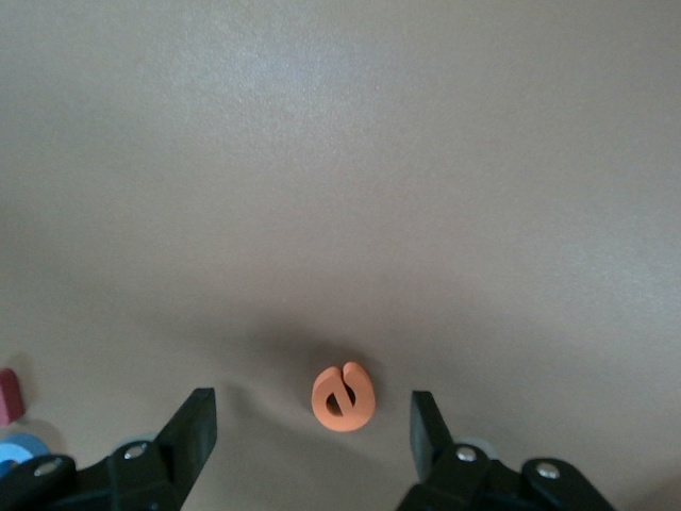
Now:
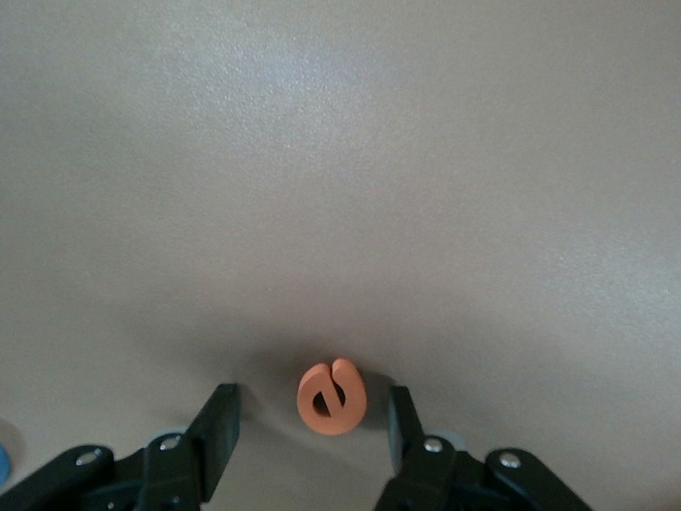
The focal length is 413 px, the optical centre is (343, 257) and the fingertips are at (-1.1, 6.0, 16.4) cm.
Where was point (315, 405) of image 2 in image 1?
[328, 404]
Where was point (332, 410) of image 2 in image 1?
[344, 409]
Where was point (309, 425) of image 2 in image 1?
[322, 422]
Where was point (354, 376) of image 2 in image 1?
[364, 378]
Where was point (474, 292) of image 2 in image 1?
[478, 284]
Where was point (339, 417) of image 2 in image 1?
[351, 416]
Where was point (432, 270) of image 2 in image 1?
[436, 265]
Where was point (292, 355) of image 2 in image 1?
[301, 345]
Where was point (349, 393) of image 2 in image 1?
[359, 393]
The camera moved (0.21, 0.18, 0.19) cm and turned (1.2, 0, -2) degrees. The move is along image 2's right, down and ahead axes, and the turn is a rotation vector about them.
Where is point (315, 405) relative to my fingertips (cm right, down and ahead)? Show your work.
Same point in image 1: (328, 404)
Lens distortion: small
With the camera's turn undone = (328, 404) rotated by (-1.2, 0, 2) degrees = (323, 413)
Shift in x = 323 - 315 = 8 px, too small to triangulate
Depth by eye ≈ 15.5 cm
Right of the camera = (x - centre x) * depth / focal length = (315 - 343) * 15.5 / 413 = -1.1 cm
Down from the camera = (y - centre y) * depth / focal length = (405 - 257) * 15.5 / 413 = 5.6 cm
Offset = (right, down, depth) - fingertips = (-1.1, 5.6, 15.5) - (-1.1, 6.0, 16.4) = (0.0, -0.4, -0.9) cm
Between the fingers? yes
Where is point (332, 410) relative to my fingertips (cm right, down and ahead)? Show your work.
Same point in image 1: (344, 409)
Lens distortion: small
With the camera's turn undone = (344, 409) rotated by (-1.2, 0, 2) degrees = (339, 419)
Shift in y = 419 - 410 = 9 px, too small to triangulate
Depth by eye ≈ 15.2 cm
Right of the camera = (x - centre x) * depth / focal length = (332 - 343) * 15.2 / 413 = -0.4 cm
Down from the camera = (y - centre y) * depth / focal length = (410 - 257) * 15.2 / 413 = 5.6 cm
Offset = (right, down, depth) - fingertips = (-0.4, 5.6, 15.2) - (-1.1, 6.0, 16.4) = (0.7, -0.4, -1.2) cm
Between the fingers? yes
